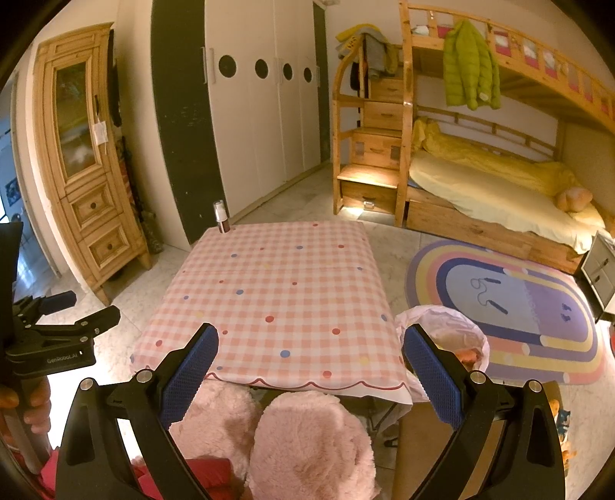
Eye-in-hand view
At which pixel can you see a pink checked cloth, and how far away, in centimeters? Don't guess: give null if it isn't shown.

(277,300), 43 centimetres

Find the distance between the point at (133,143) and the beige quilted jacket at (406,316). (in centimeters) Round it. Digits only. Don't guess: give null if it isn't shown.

null

